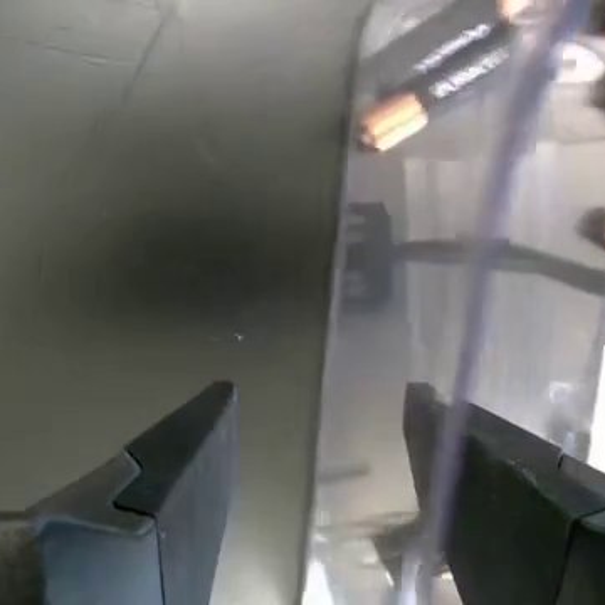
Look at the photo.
| planar fingertip move to the dark copper-tipped battery at (426, 98) | right: 0.029 m, then up: 0.058 m |
